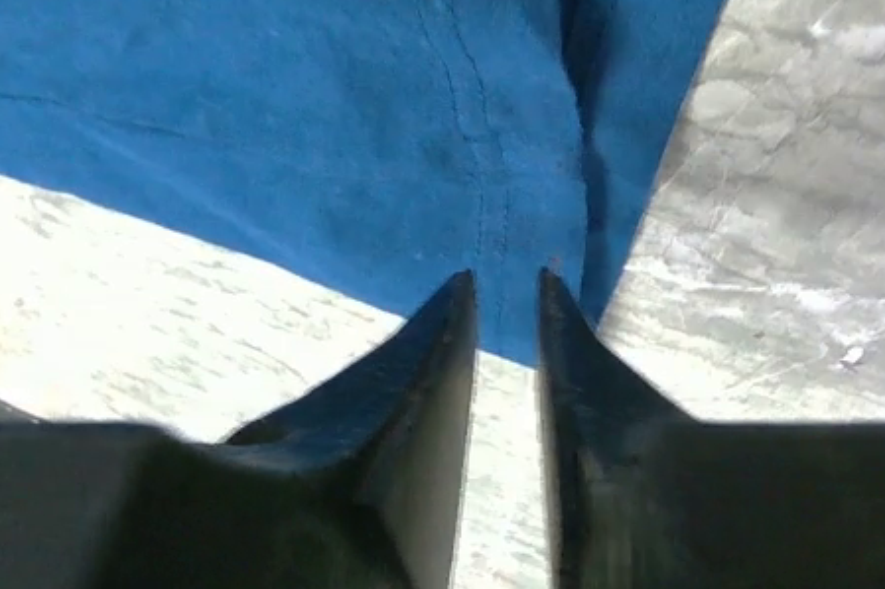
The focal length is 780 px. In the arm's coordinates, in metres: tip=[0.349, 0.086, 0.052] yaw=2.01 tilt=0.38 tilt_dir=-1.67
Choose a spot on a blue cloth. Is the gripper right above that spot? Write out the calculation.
Blue cloth: at (343, 2)
Spot straight below the gripper: (557, 190)
Gap right in the image ≈ -0.040 m
Gap up in the image ≈ 0.044 m
Image right, in the arm's axes = (cos(yaw), sin(yaw)) = (cos(2.01), sin(2.01)) = (-0.425, 0.905)
Image up, in the arm's axes = (-sin(yaw), cos(yaw)) = (-0.905, -0.425)
Move = gap right × image right + gap up × image up = -0.040 × (-0.425, 0.905) + 0.044 × (-0.905, -0.425) = (-0.023, -0.055) m
Target = tip + move = (0.349, 0.086) + (-0.023, -0.055) = (0.326, 0.031) m
Distance to move = √((-0.023)² + (-0.055)²) = 0.060 m
Lined up (within 0.02 m)? 0.060 ≥ 0.02, so no
